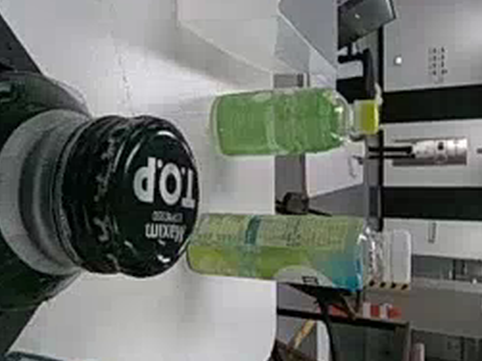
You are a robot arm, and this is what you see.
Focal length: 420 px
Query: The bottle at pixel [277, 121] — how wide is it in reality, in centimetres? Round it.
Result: roughly 6cm
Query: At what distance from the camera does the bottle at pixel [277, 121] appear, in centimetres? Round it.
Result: Its depth is about 38cm.
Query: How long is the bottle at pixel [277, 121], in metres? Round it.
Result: 0.15m, roughly.
